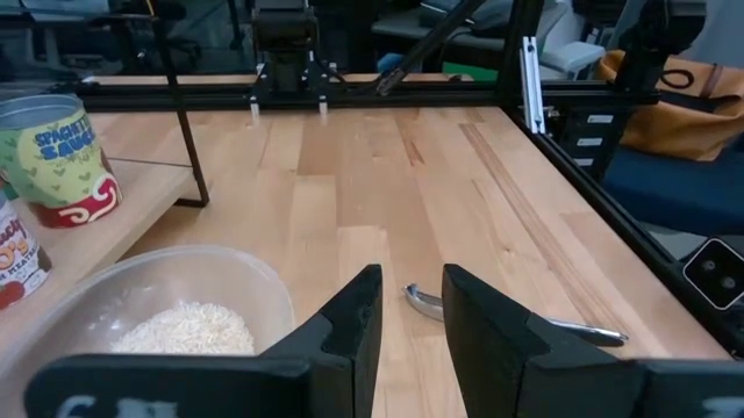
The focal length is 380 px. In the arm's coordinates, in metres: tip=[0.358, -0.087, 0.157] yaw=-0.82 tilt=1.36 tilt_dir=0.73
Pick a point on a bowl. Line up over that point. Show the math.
Bowl: at (190, 273)
Spot straight below the gripper: below the picture
Error right in the picture: about -0.140 m
Error up in the picture: about 0.126 m
Picture right, in the arm's axes = (cos(yaw), sin(yaw)) = (cos(-0.82), sin(-0.82)) = (0.682, -0.731)
Picture up, in the arm's axes = (-sin(yaw), cos(yaw)) = (0.731, 0.682)
Move = error right * picture right + error up * picture up = -0.140 * (0.682, -0.731) + 0.126 * (0.731, 0.682) = (-0.003, 0.188) m
New position = tip + move = (0.358, -0.087) + (-0.003, 0.188) = (0.355, 0.101) m
Length of the move = sqrt((-0.003)^2 + 0.188^2) = 0.188 m
Lined up to begin with (within 0.02 m)? 0.188 >= 0.02, so no
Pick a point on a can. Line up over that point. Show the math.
Can: at (55, 167)
Spot straight below the gripper: below the picture
Error right in the picture: about -0.233 m
Error up in the picture: about 0.157 m
Picture right, in the arm's axes = (cos(yaw), sin(yaw)) = (cos(-0.82), sin(-0.82)) = (0.682, -0.731)
Picture up, in the arm's axes = (-sin(yaw), cos(yaw)) = (0.731, 0.682)
Move = error right * picture right + error up * picture up = -0.233 * (0.682, -0.731) + 0.157 * (0.731, 0.682) = (-0.044, 0.277) m
New position = tip + move = (0.358, -0.087) + (-0.044, 0.277) = (0.314, 0.190) m
Length of the move = sqrt((-0.044)^2 + 0.277^2) = 0.280 m
Lined up to begin with (within 0.02 m)? 0.280 >= 0.02, so no
